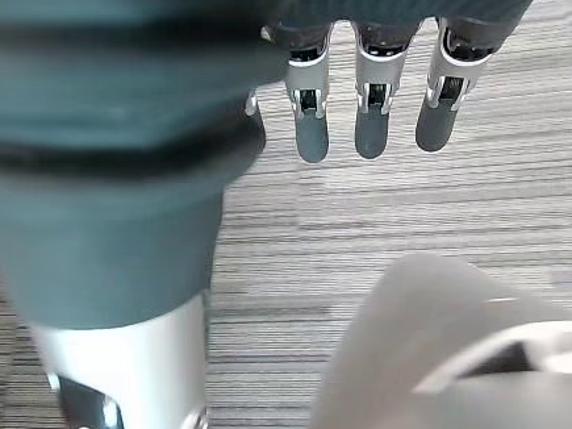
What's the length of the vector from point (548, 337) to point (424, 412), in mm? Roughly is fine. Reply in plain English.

Between point (548, 337) and point (424, 412), the distance is 43 millimeters.

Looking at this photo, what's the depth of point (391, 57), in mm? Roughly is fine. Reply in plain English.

The range from the camera to point (391, 57) is 152 millimeters.

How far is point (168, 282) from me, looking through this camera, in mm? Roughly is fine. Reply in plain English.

Judging by eye, point (168, 282) is 67 millimeters from the camera.

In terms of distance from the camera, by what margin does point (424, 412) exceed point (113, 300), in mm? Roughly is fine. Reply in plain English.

The depth of point (424, 412) exceeds that of point (113, 300) by 43 millimeters.

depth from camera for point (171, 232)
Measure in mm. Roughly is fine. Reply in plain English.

Point (171, 232) lies at roughly 63 millimeters from the camera.

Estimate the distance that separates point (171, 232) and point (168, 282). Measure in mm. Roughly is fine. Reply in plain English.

Going straight from point (171, 232) to point (168, 282) covers 9 millimeters.

